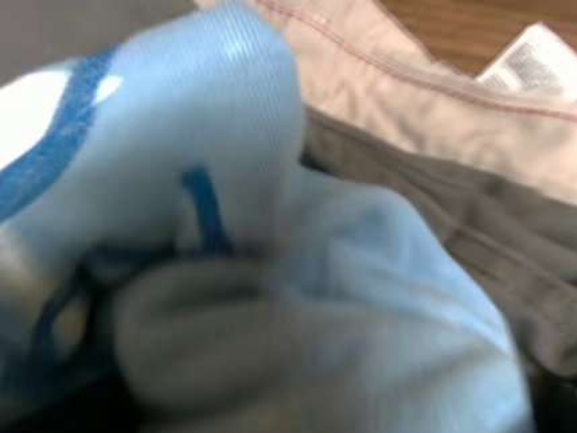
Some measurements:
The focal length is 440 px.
Query: fingertips to the white tag near x=537, y=67 under 6 centimetres? (yes/no)
Result: No
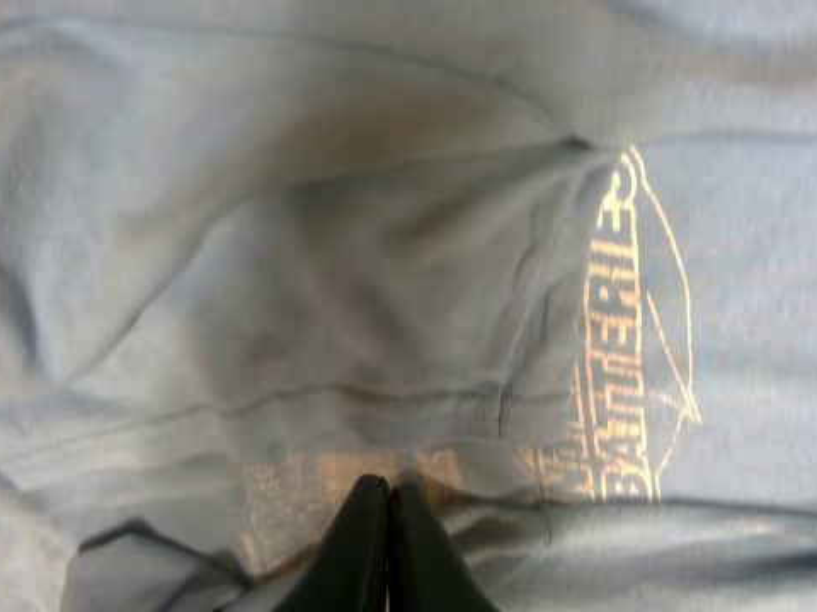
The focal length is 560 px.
Query: fingertips to the T-shirt near x=489, y=249 under 3 centimetres? (yes/no)
Result: No
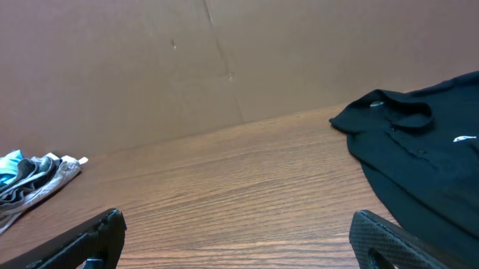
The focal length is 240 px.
Query: fingertips to the T-shirt near x=412, y=130 under 18 centimetres? (yes/no)
Result: No
